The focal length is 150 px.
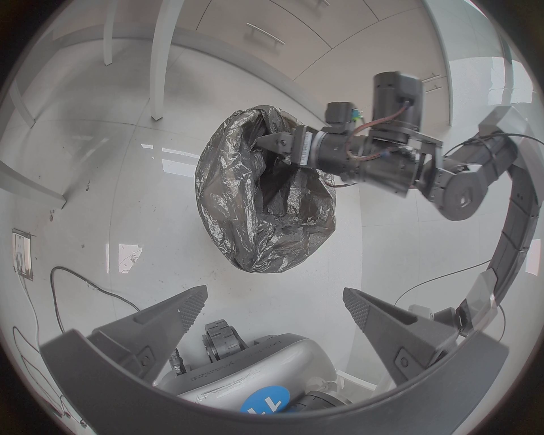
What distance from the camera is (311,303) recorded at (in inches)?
22.42

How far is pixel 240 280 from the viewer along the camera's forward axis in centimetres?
40.8

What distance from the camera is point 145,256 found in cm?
27.3

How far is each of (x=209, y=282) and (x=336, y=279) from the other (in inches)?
24.73

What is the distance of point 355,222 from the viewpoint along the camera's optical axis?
89.4 cm

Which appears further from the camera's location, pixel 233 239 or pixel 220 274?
pixel 220 274

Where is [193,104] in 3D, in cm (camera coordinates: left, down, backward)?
(25.2, -36.7, -36.4)

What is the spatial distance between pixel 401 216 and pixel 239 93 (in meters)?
1.103

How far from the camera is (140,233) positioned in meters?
0.274

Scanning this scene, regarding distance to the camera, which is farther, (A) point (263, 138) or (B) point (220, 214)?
(A) point (263, 138)

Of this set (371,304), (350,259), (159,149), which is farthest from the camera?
(350,259)

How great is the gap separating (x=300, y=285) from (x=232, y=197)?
51.0 centimetres

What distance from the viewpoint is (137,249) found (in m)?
0.264

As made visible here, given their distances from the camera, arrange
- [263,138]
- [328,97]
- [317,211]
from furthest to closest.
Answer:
[328,97]
[317,211]
[263,138]

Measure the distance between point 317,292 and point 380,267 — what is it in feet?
1.830

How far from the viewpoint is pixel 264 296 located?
0.445m

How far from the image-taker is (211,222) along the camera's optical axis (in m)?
0.154

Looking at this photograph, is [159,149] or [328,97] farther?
[328,97]

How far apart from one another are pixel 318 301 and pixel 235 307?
1.339 ft

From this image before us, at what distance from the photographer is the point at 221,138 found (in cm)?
17.1

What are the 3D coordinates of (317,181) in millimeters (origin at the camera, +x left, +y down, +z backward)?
(-88, -71, -271)

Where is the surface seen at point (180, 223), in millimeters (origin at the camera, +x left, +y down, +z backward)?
(230, 12, -333)
